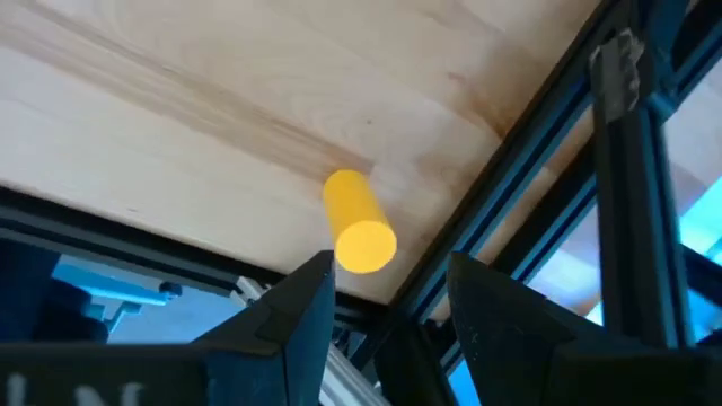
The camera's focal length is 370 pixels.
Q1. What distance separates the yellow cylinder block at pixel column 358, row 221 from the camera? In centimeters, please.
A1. ~17.0 cm

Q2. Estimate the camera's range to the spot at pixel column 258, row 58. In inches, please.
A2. ~7.2 in

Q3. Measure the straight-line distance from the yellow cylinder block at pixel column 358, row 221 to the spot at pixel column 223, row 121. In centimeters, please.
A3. ~9.0 cm

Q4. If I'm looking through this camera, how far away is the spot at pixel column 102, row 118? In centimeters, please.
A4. ~18.0 cm

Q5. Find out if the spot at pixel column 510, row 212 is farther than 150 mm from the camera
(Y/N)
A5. Y

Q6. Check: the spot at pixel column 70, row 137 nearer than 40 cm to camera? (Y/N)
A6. Y

